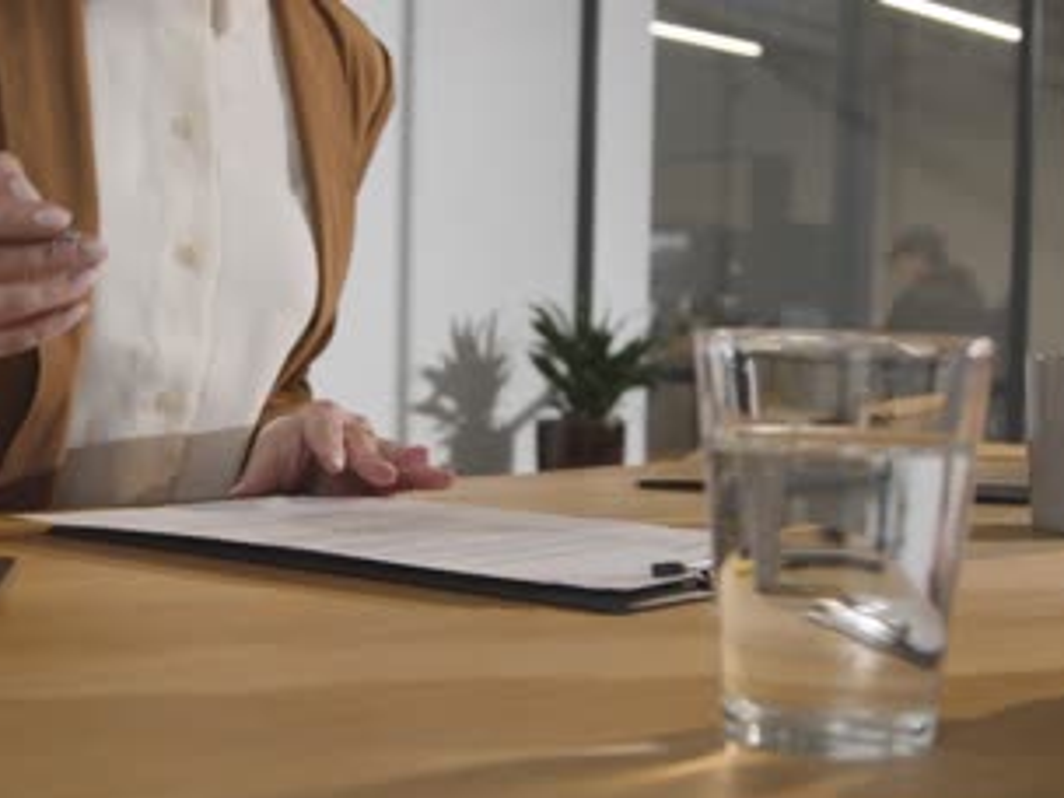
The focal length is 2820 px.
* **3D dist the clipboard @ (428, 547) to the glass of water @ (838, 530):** 348 millimetres
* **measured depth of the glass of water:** 836 millimetres
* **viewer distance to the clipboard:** 1162 millimetres
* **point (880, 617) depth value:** 837 millimetres
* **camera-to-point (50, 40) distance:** 1687 millimetres
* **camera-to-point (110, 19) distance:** 1790 millimetres
